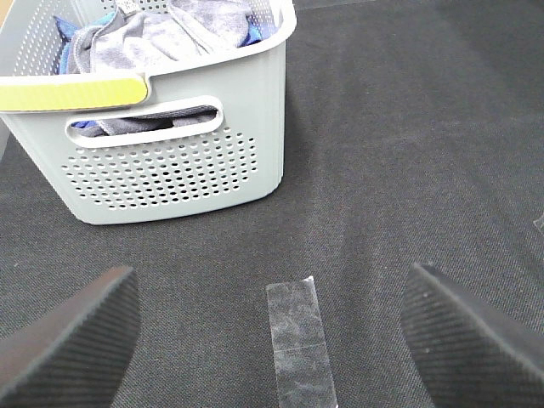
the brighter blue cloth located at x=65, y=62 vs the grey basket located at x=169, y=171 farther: The brighter blue cloth.
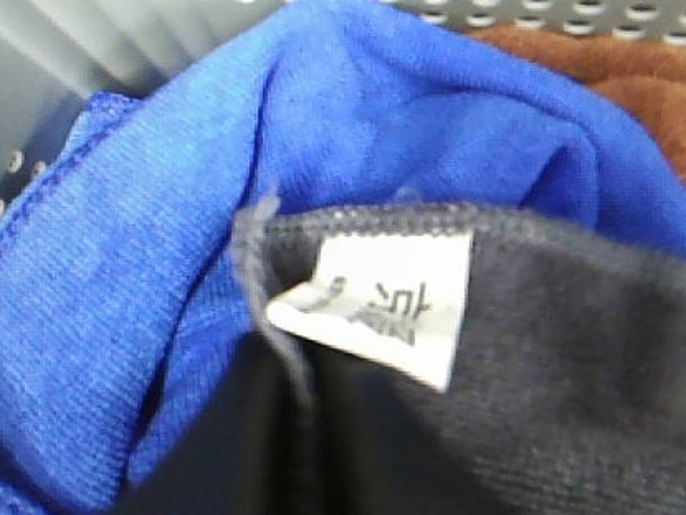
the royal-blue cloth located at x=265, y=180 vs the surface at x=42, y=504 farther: The royal-blue cloth located at x=265, y=180.
